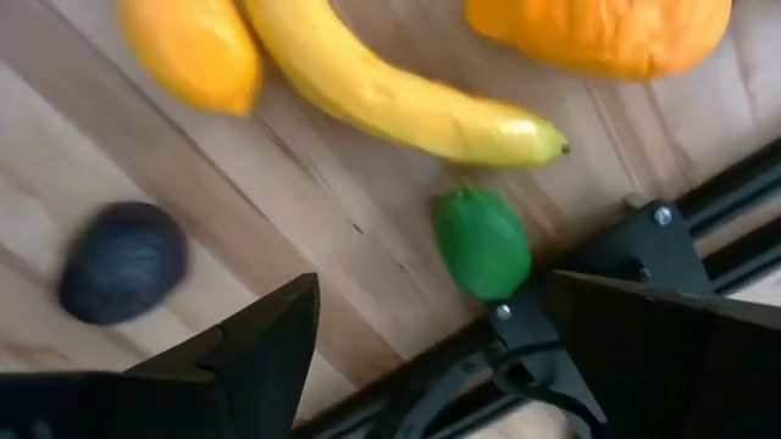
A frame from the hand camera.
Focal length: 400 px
(1) Suppose the robot wants the dark plum to leave its view as fast as possible. Should it rotate the camera left or right?
A. left
B. right
Solution: B.
(2) To keep the dark plum from colliding with the small green fruit seen at [481, 242], which sideways direction in the image should it not be moved, left or right?
A. right
B. left
Solution: A.
